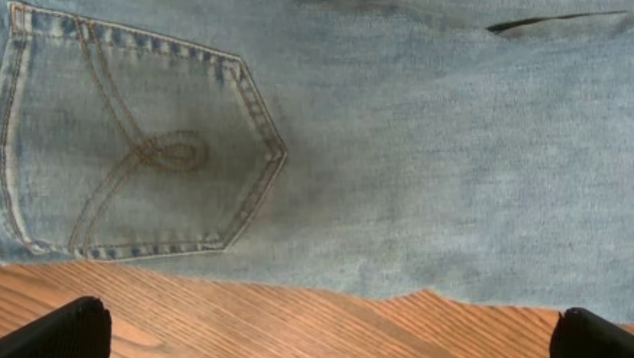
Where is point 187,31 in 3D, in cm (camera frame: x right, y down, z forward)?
(-6.9, -7.9, 24.9)

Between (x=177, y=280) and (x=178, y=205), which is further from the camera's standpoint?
(x=177, y=280)

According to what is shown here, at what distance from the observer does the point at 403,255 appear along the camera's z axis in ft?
0.918

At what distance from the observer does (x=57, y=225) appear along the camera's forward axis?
0.253 m

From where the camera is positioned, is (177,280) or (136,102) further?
(177,280)

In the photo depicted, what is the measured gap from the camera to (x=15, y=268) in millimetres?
314

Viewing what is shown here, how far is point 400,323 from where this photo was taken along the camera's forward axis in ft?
1.040

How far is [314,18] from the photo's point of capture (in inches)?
10.15

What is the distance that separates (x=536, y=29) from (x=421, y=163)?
3.97 inches

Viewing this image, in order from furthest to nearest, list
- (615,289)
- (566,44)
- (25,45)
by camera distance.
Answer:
1. (615,289)
2. (566,44)
3. (25,45)

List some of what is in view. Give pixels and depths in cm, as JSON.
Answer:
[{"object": "stitched back pocket", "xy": [130, 145], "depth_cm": 24.8}]

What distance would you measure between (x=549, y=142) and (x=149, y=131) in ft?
0.748

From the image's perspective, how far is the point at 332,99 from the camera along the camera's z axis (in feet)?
0.876

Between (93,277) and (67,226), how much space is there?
73mm

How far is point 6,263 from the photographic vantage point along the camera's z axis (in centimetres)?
27.3

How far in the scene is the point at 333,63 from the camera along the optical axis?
0.263 metres

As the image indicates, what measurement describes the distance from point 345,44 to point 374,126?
50 mm

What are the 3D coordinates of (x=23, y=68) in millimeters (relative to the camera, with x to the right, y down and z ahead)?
(-145, -55, 235)
